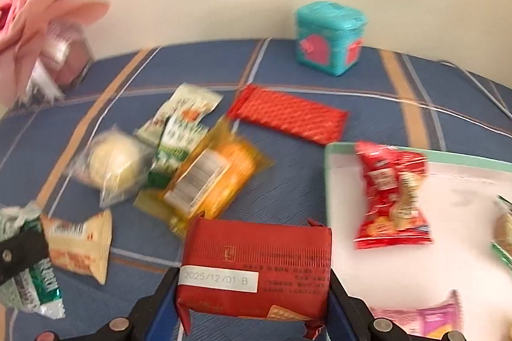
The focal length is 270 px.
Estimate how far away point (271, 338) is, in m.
0.171
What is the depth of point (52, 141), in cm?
32.2
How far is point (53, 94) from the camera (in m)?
0.357
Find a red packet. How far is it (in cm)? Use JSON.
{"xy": [255, 274], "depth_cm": 9.9}
